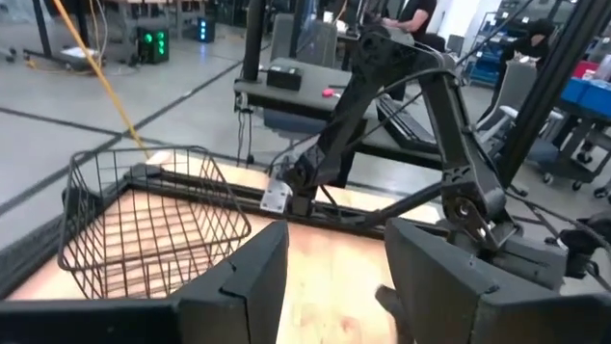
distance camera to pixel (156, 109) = 3.03 m
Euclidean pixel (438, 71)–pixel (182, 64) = 4.73 m
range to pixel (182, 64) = 4.48 m
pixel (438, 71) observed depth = 0.39 m
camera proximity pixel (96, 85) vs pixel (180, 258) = Pixel (180, 258)
